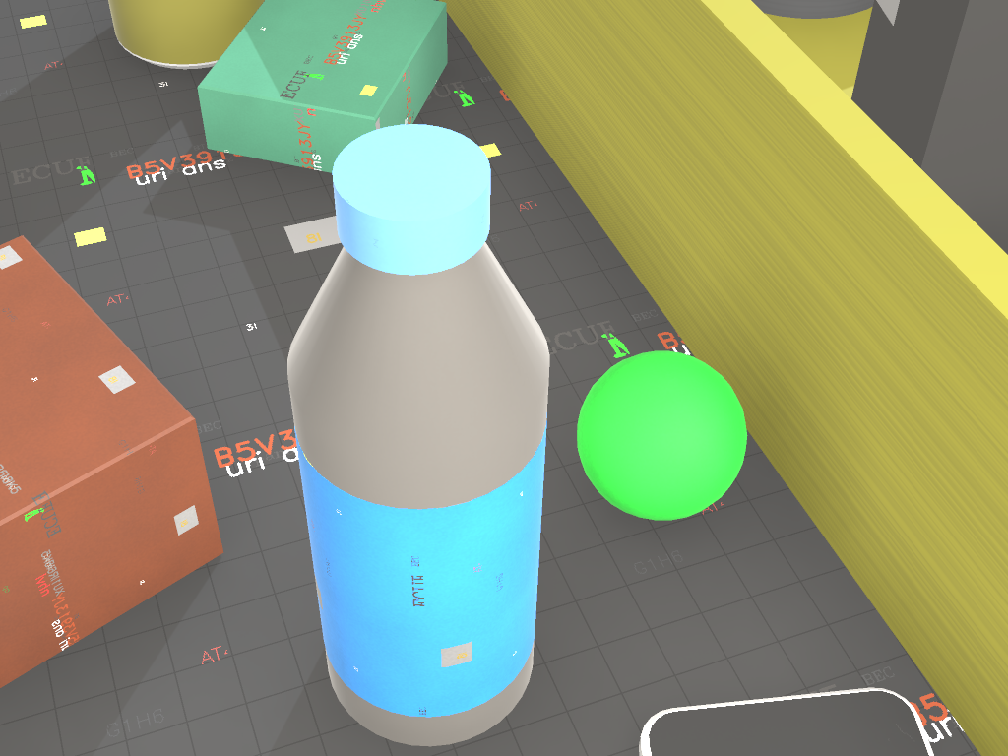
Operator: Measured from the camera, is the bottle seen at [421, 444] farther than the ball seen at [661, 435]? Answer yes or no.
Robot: no
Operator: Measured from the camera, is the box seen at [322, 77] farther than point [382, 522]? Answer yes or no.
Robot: yes
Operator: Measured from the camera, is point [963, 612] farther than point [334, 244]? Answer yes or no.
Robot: no
